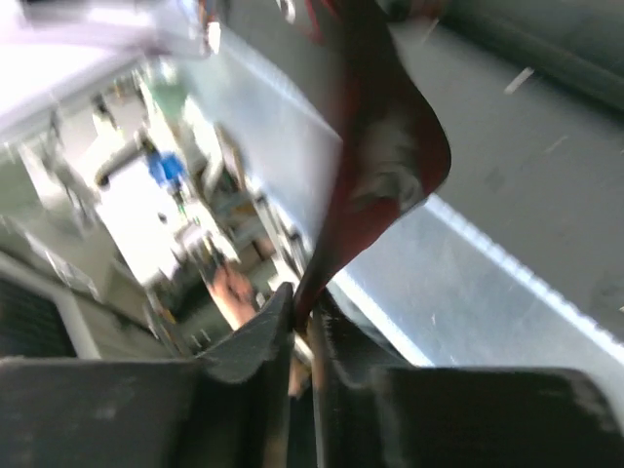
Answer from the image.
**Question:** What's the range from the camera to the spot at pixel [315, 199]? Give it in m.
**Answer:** roughly 0.495 m

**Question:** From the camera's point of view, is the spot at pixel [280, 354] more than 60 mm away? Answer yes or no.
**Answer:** yes

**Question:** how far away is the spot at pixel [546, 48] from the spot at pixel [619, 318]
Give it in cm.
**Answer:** roughly 14.3 cm

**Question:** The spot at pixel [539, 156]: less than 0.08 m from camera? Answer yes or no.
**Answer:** no

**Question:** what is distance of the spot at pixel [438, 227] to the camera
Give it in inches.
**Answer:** roughly 11.4 in

